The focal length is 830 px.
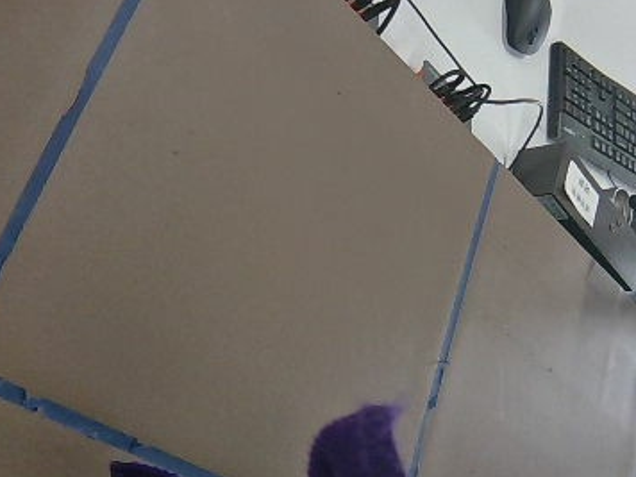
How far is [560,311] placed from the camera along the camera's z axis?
906 mm

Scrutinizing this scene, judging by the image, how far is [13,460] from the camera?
476 millimetres

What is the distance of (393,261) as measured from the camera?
718 millimetres

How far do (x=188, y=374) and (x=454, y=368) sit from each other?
29.5 cm

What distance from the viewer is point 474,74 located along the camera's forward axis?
100.0cm

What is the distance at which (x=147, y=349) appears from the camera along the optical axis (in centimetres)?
54.1

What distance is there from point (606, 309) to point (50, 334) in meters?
0.69

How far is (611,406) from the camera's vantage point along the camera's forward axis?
0.97 meters

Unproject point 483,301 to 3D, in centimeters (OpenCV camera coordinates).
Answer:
(16.1, 6.1, 80.4)

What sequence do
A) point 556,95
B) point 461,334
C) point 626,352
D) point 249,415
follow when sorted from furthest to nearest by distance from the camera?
point 556,95
point 626,352
point 461,334
point 249,415

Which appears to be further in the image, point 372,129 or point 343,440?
point 372,129

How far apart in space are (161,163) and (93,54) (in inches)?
3.21

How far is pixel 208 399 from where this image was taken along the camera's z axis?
0.57m

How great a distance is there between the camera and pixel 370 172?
70.7 centimetres

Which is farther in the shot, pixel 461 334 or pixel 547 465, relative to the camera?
pixel 547 465

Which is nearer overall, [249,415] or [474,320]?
[249,415]

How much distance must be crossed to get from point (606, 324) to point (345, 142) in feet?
1.53

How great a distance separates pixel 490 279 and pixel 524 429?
0.518 feet

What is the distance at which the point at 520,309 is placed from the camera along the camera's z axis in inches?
33.41

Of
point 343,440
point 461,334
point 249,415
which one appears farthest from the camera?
point 461,334

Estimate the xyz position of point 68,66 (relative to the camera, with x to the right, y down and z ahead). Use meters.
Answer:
(-0.154, -0.106, 0.521)

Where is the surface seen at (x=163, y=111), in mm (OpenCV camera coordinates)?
(-104, -86, 566)

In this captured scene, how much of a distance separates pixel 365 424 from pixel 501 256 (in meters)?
0.68
